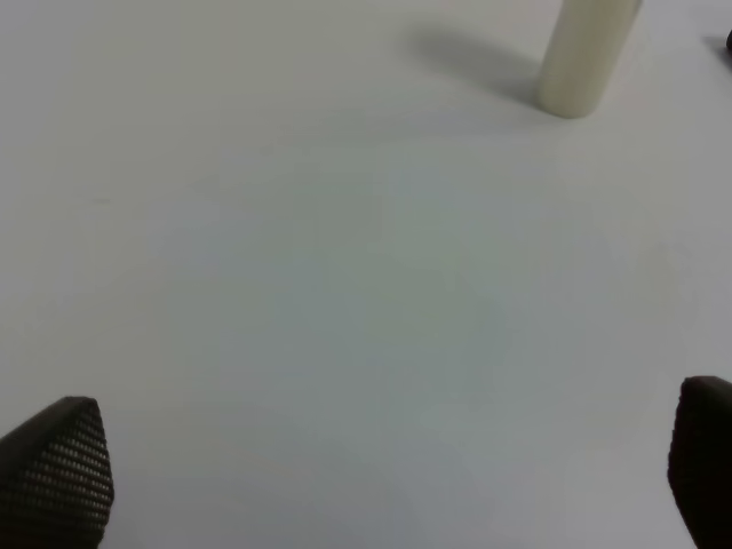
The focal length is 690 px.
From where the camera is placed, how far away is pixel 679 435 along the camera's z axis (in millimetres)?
122

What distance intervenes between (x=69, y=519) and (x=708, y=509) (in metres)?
0.099

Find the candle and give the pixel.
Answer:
(586, 58)

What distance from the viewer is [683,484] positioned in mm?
116

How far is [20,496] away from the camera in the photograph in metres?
0.091

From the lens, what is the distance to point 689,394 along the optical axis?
11.5 cm

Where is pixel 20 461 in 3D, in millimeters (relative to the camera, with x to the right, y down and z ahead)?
(-46, 24, 92)

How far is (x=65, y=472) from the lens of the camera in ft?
0.338

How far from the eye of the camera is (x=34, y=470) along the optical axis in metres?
0.094

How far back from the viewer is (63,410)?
0.108 metres

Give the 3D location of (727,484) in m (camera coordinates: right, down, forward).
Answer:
(0.055, 0.031, 0.106)

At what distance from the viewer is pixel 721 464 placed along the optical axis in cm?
10.7
